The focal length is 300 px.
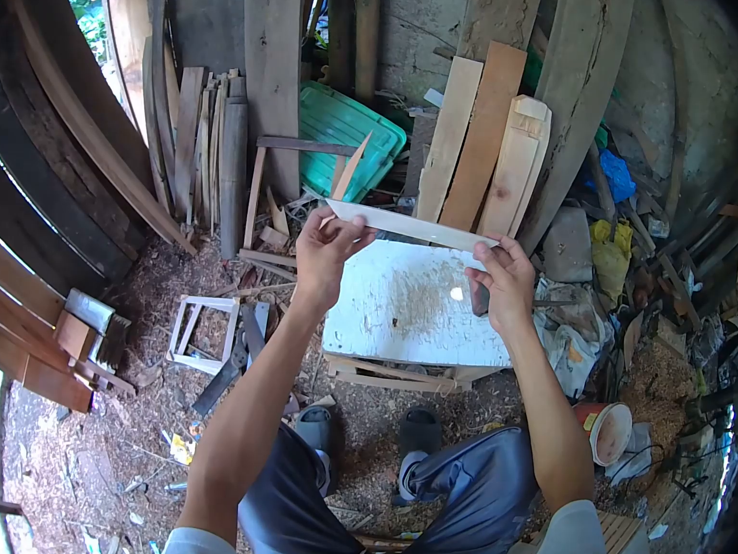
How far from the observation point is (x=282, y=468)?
0.30 meters

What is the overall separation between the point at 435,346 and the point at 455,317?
0.222 ft

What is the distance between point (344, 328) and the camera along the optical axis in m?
0.50

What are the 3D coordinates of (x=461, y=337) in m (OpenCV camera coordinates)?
(0.164, 0.107, 0.501)

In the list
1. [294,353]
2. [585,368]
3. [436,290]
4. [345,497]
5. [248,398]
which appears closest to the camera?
[248,398]

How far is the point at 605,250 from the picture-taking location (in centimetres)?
82.3

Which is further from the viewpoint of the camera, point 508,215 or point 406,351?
point 508,215

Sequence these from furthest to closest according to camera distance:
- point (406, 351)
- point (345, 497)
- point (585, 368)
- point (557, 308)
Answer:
1. point (557, 308)
2. point (585, 368)
3. point (345, 497)
4. point (406, 351)

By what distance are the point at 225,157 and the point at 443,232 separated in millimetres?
789

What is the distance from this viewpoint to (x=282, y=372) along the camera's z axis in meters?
0.29

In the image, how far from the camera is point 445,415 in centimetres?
75.2

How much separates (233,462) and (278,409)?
0.261 ft

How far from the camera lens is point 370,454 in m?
0.70

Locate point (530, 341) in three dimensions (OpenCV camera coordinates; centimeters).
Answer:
(19.2, 7.5, 30.9)

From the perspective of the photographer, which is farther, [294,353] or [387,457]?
[387,457]

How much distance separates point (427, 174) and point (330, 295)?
623 millimetres

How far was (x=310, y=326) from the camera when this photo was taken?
324mm

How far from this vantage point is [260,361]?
0.29 meters

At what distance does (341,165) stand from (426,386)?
71.6cm

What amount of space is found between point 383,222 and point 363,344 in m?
0.22

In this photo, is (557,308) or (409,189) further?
(409,189)

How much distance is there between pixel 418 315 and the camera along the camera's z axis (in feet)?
1.71

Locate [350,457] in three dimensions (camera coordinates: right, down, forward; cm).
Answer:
(-4.3, 48.6, 69.2)
